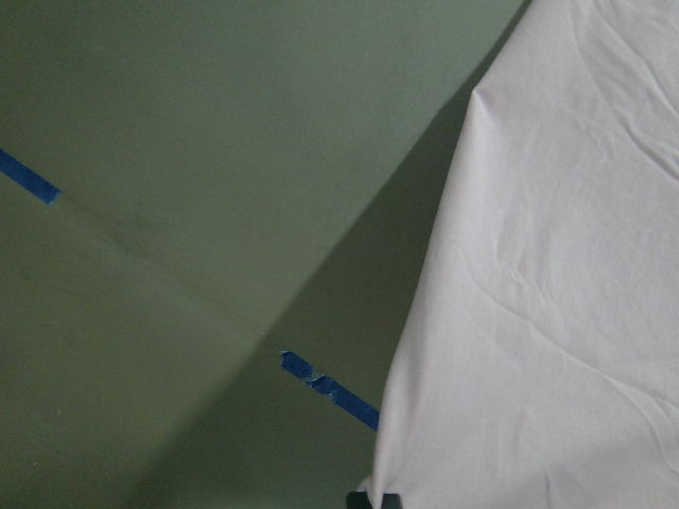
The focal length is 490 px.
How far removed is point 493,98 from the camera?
260 mm

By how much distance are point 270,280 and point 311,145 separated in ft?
0.25

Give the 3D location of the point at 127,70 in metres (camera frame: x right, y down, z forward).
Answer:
(-0.112, -0.099, 0.260)

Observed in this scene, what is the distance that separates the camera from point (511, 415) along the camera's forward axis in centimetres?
25.6

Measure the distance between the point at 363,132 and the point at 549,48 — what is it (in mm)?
106

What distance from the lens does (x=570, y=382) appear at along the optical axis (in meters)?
0.26

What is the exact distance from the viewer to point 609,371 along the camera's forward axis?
26.6 cm

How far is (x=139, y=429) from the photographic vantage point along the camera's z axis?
0.27m

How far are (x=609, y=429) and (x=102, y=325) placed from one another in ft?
0.92

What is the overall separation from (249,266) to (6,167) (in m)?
0.14

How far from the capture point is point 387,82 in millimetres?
259

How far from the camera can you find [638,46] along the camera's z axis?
258 mm

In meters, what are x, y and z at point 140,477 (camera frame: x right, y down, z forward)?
(-0.110, 0.122, 0.272)

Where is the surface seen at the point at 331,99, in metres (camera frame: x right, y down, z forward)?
(-0.004, -0.083, 0.260)

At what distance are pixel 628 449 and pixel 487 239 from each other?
13.8cm

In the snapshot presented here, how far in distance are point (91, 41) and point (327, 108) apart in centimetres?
12.9

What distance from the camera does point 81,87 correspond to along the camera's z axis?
260 mm

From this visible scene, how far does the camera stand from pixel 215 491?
0.27 meters
